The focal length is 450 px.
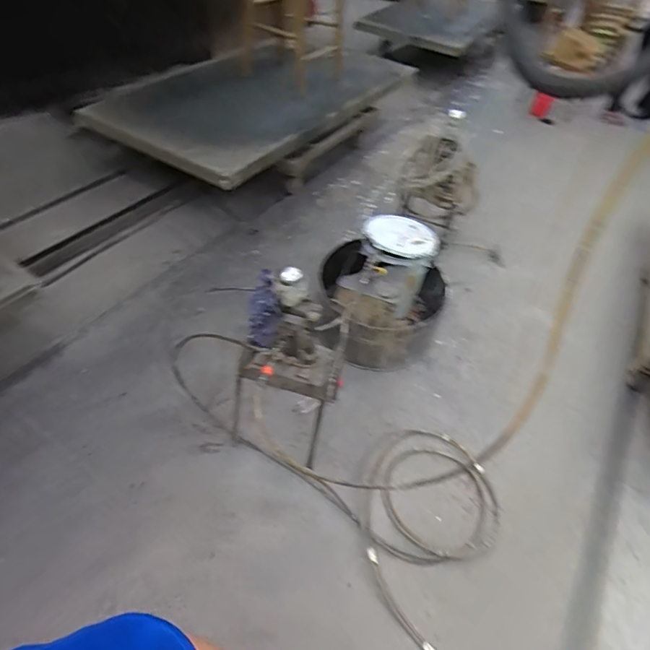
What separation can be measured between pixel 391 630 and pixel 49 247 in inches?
81.99

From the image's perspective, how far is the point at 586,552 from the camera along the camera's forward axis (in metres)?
1.446

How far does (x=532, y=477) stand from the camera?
5.474 ft

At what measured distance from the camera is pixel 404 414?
173.5 cm

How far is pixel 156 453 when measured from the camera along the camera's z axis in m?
1.554

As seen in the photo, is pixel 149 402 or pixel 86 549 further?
pixel 149 402

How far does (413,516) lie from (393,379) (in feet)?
1.777

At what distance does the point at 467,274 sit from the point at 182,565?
1.862 m

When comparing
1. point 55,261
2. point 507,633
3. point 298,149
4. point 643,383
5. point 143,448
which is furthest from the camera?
point 298,149

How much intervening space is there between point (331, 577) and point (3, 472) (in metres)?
1.106

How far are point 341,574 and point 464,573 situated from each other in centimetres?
38.3

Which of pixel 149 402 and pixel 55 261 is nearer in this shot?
pixel 149 402

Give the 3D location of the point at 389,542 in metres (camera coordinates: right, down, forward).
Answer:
(0.205, 0.688, 1.430)

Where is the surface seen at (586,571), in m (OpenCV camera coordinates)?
(0.818, 0.771, 1.411)

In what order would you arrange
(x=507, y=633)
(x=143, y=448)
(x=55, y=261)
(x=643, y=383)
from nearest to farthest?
(x=507, y=633) < (x=143, y=448) < (x=643, y=383) < (x=55, y=261)

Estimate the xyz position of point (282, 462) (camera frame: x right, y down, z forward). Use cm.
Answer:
(-14.6, 47.5, 155.7)

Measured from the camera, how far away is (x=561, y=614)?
4.309ft

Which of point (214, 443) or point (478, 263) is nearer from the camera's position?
point (214, 443)

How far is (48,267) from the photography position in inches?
80.07

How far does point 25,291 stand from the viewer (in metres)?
1.514

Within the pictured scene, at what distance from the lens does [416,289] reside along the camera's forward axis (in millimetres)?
1930

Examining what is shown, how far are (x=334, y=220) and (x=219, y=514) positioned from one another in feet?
5.555

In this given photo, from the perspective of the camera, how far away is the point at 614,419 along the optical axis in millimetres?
1844
